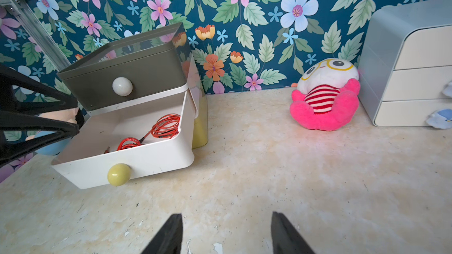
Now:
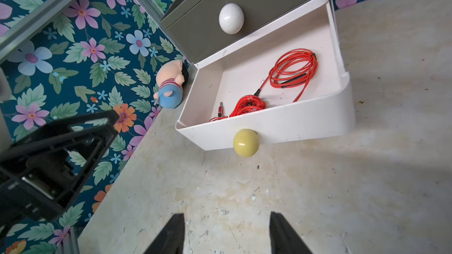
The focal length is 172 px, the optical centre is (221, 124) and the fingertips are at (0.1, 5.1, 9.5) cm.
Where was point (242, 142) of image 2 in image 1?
[115, 173]
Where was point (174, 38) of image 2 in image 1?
[70, 88]
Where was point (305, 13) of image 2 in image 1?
[174, 93]
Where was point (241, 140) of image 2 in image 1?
[114, 171]
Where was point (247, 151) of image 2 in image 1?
[119, 180]
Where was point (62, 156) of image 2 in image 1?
out of view
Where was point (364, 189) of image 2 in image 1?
[205, 206]
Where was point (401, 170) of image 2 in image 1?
[224, 191]
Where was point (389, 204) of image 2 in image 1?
[215, 213]
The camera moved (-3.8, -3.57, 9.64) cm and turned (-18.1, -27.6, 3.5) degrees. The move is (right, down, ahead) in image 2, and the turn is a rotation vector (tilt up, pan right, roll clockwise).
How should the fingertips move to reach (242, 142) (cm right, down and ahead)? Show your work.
Match in image 1: (115, 173)
Lens distortion: small, but non-square pixels can throw off triangulation
Depth by eye ≈ 17.5 cm
Right of the camera = (x − centre x) × depth ÷ focal length = (242 − 221) × 17.5 ÷ 172 = 2.1 cm
Down from the camera = (y − centre y) × depth ÷ focal length = (142 − 124) × 17.5 ÷ 172 = 1.8 cm
Offset = (right, down, depth) − fingertips = (2.1, 1.8, 17.5) − (0.1, 5.1, 9.5) = (2.0, -3.3, 8.0) cm
Between the fingers? no
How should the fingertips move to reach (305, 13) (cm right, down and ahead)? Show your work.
Match in image 1: (174, 93)
Lens distortion: small
Without the rotation = (174, 93) rotated by (18.1, 27.6, -3.5) degrees = (255, 32)
Disparity in x = 255 − 305 = -50 px
Pixels from centre = 255 − 221 = 34 px
Depth = (focal length × move right − pixels from centre × move ahead) ÷ disparity = (172 × (-3.8) − 34 × 9.64) ÷ (-50) = (-653.6 − 327.76) ÷ (-50) = -981.36 ÷ (-50) = 19.6 cm
Right of the camera ≈ 9.5 cm
Down from the camera ≈ -11.9 cm
Offset = (right, down, depth) − fingertips = (9.5, -11.9, 19.6) − (0.1, 5.1, 9.5) = (9.4, -17.0, 10.1) cm
Between the fingers? no
